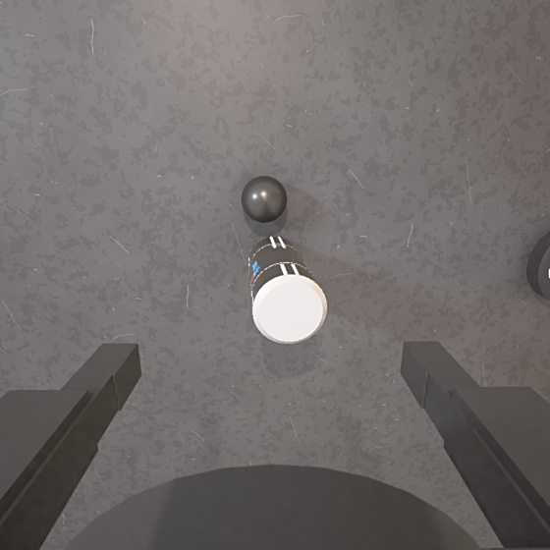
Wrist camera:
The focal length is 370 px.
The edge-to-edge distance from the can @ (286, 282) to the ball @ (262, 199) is 0.7 inches.
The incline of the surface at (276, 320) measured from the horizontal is 0°.
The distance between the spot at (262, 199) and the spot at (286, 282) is 4.0 inches.
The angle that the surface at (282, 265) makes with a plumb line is 0°.
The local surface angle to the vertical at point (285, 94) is 90°.
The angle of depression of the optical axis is 71°.
